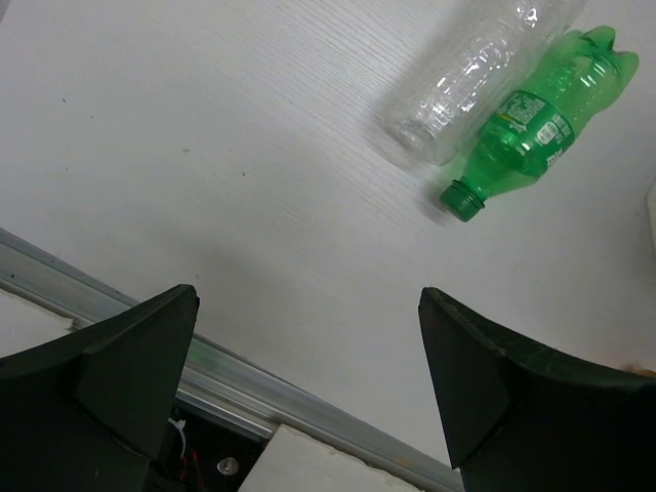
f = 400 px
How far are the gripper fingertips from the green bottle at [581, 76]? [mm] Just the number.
268
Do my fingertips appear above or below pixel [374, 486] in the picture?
above
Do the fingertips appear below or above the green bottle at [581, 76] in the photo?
below
